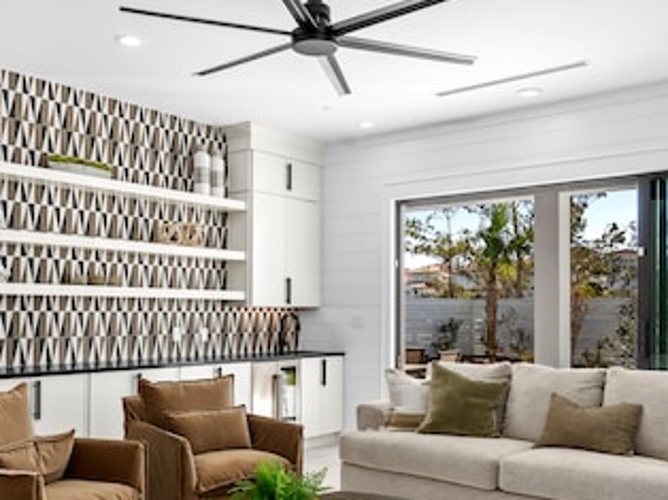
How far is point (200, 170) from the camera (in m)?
6.215
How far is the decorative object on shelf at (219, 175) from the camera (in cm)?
633.6
